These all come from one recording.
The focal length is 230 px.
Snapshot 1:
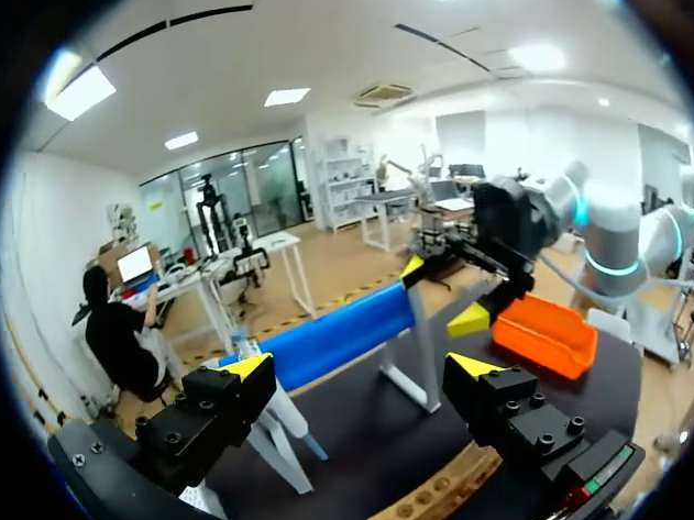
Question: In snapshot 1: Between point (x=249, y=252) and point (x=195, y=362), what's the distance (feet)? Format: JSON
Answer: {"estimate_ft": 3.8}

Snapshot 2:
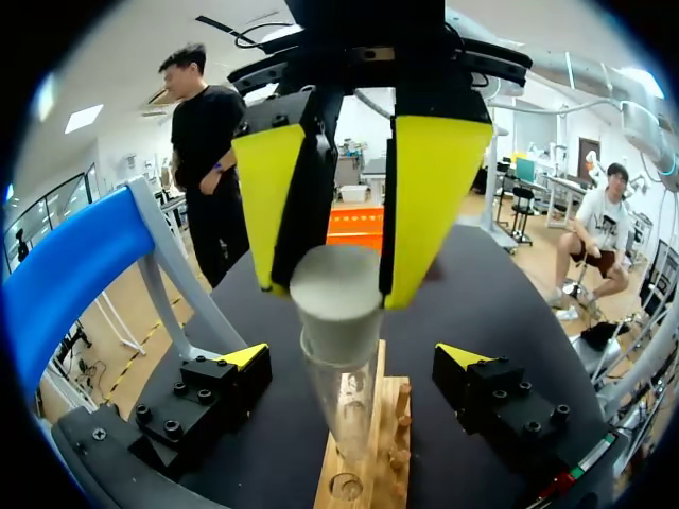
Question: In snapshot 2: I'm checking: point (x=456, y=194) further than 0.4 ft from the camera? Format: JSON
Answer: {"estimate": false}

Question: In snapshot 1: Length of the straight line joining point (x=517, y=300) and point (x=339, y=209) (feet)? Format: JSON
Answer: {"estimate_ft": 14.1}

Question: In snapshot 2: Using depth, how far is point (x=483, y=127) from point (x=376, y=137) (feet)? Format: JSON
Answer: {"estimate_ft": 16.5}

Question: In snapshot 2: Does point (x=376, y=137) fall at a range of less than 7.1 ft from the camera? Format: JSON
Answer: {"estimate": false}

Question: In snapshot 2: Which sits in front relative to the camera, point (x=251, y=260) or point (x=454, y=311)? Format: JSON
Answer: {"estimate": "point (x=454, y=311)"}

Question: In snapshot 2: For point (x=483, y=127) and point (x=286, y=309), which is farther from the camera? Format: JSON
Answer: {"estimate": "point (x=286, y=309)"}

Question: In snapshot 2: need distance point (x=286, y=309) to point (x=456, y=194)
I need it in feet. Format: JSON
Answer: {"estimate_ft": 1.2}

